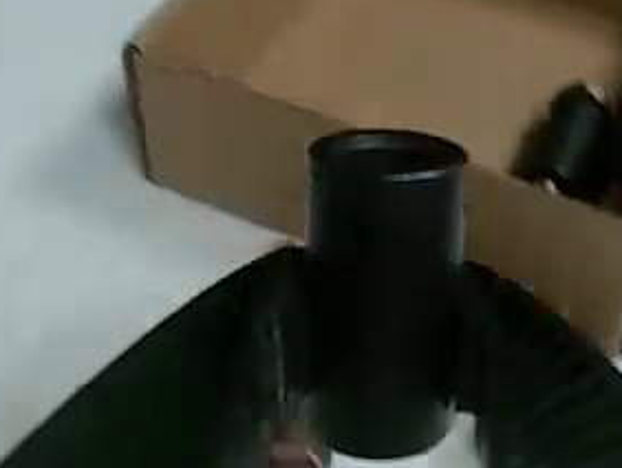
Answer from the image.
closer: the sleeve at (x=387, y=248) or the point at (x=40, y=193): the sleeve at (x=387, y=248)
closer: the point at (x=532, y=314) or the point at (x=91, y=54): the point at (x=532, y=314)
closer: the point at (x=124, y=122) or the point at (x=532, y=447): the point at (x=532, y=447)
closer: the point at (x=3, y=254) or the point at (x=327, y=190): the point at (x=327, y=190)
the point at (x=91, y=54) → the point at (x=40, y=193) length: 2.7 inches
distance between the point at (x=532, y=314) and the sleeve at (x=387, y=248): 0.8 inches
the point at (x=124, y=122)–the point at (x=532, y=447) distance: 10.2 inches
